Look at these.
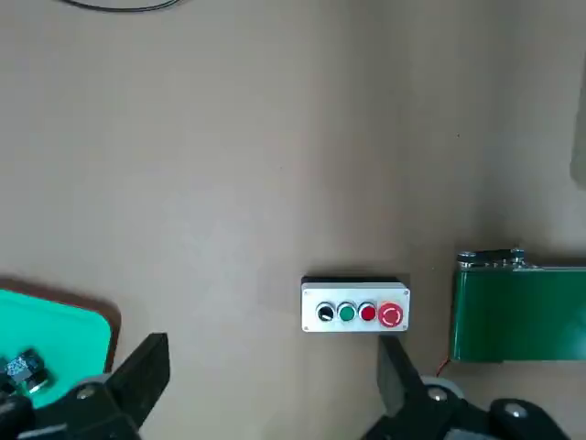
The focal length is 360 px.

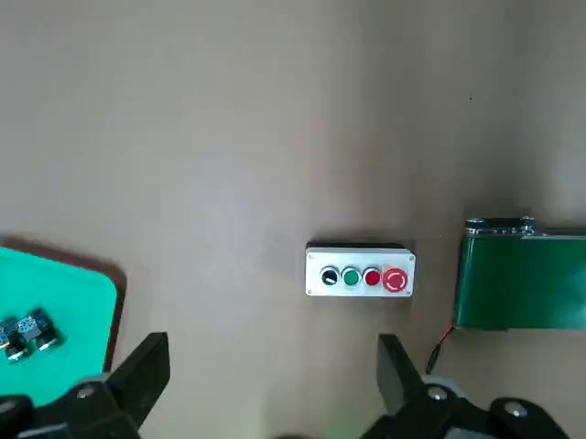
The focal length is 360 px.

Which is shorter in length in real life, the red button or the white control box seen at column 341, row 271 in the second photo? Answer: red button
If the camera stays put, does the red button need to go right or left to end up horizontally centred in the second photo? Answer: left
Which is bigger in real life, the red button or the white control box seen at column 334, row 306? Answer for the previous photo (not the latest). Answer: white control box
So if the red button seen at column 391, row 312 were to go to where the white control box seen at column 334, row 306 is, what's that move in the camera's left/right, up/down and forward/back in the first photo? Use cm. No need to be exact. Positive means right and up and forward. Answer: (-9, +1, +1)
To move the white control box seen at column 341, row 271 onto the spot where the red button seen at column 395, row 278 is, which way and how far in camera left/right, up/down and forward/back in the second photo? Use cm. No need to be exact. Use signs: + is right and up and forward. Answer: (+8, -1, -1)
